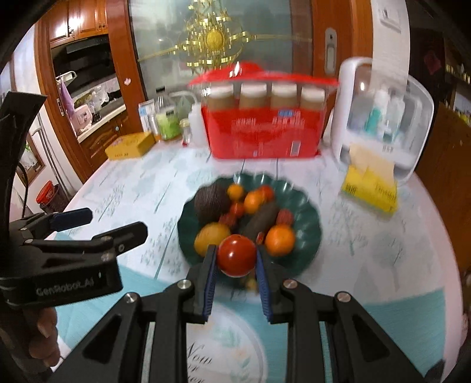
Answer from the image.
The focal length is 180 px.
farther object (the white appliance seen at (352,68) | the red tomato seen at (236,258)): the white appliance
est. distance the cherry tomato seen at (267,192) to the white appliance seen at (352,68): 32.6 centimetres
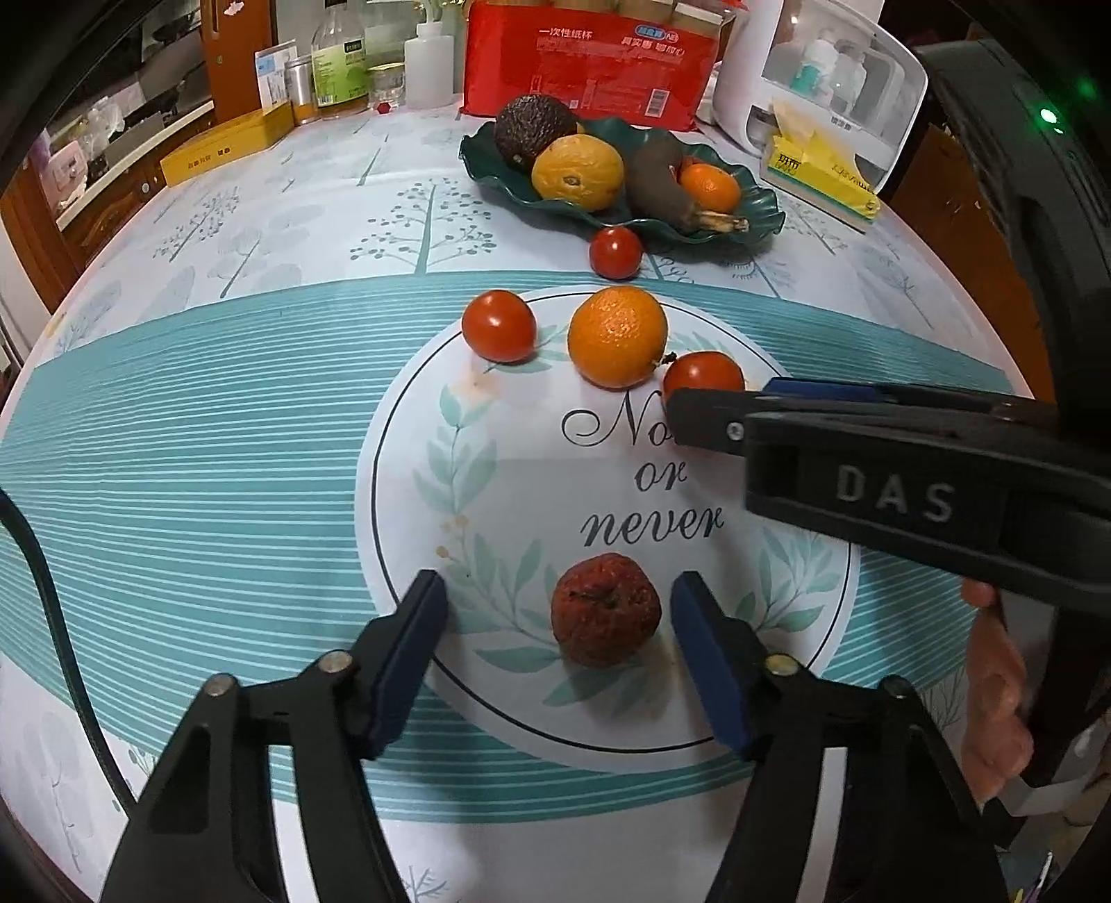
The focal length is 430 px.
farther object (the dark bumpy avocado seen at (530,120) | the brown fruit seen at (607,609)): the dark bumpy avocado
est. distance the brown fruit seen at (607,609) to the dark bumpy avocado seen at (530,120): 29.8 centimetres
